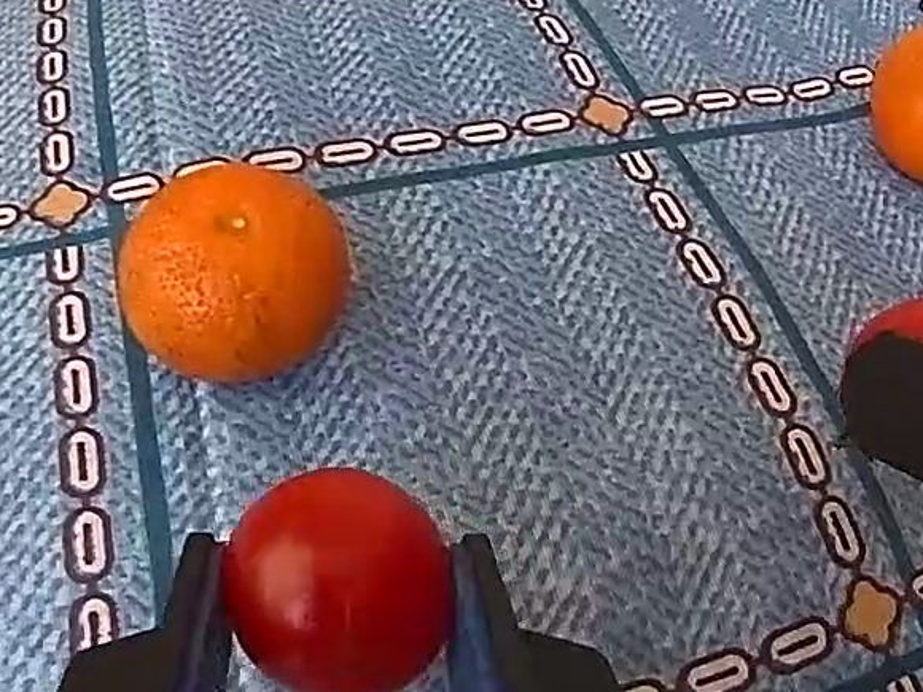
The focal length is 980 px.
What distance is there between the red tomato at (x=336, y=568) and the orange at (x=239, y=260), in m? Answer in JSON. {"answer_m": 0.063}
